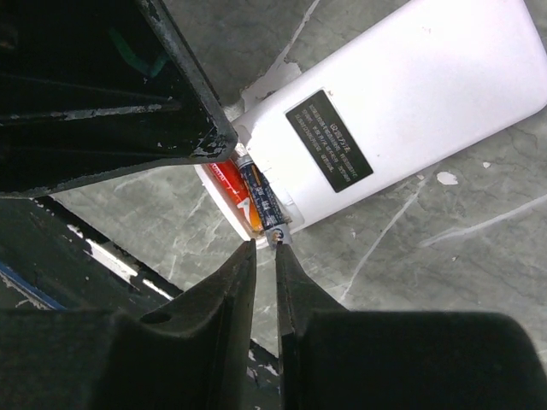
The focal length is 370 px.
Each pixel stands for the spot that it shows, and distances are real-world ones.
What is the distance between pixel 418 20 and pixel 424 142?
0.132ft

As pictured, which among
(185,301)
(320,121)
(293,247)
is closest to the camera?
(185,301)

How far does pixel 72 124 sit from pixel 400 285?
150 mm

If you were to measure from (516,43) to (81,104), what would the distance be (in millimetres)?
129

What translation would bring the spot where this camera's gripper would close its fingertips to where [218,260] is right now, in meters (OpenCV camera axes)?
(-0.026, 0.011, 0.047)

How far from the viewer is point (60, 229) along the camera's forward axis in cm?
21.5

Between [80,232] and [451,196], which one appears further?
[80,232]

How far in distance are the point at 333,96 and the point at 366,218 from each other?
59mm

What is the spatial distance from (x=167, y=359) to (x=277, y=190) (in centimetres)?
11.3

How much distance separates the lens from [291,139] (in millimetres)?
144

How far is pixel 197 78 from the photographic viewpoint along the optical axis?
0.106 meters

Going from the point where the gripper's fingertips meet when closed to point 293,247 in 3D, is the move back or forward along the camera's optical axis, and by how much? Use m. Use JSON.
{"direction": "forward", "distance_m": 0.033}

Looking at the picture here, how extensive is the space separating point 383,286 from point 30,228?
20.3 centimetres

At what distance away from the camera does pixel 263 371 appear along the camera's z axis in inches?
8.60

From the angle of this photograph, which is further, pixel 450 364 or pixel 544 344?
pixel 544 344

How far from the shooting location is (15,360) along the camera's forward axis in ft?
0.102

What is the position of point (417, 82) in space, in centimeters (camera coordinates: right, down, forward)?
(4.9, -4.2, 12.6)

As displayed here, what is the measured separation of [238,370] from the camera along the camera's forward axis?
89 mm

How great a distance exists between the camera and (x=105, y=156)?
111 mm

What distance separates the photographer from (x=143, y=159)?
119 mm

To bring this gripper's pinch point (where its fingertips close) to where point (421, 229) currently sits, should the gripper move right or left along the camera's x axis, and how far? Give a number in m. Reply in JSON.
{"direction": "right", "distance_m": 0.069}

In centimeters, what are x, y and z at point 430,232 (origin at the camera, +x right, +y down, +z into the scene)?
(6.9, 1.2, 16.3)

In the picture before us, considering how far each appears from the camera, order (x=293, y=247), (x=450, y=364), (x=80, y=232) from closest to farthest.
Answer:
(x=450, y=364), (x=293, y=247), (x=80, y=232)

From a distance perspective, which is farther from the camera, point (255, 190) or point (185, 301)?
point (255, 190)

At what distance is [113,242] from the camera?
0.697ft

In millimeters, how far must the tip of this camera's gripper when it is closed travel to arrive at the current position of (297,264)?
34

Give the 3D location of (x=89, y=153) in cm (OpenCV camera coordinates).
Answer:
(-5.4, -1.5, 10.8)
